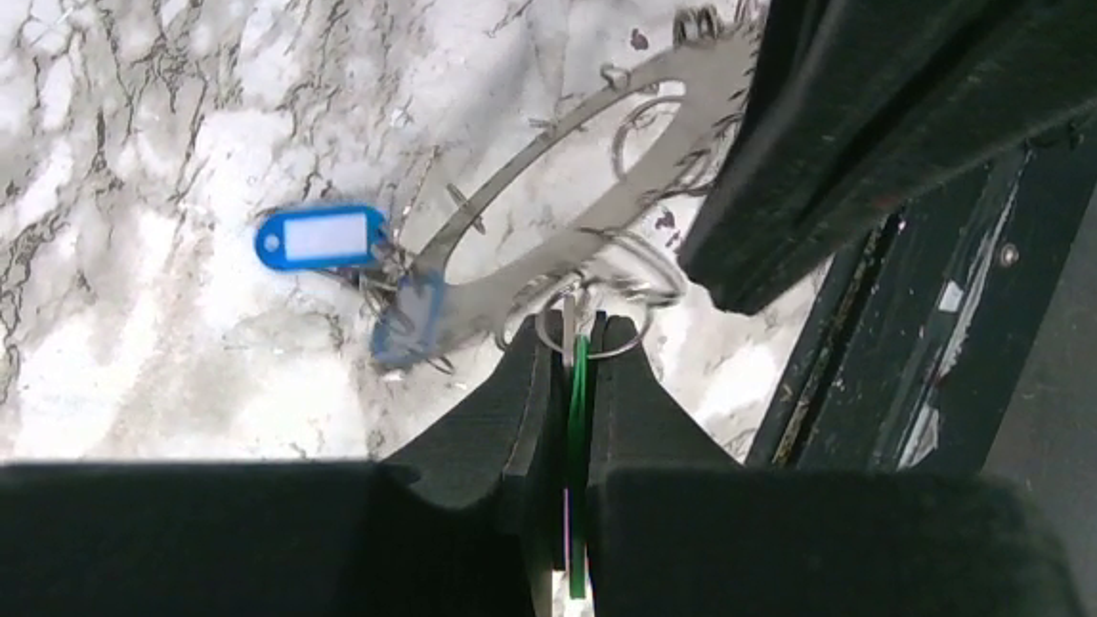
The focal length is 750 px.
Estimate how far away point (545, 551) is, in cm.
9.0
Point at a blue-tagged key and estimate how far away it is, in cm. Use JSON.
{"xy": [312, 237], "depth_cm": 27.3}
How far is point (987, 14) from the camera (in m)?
0.088
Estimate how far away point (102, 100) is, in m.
0.250
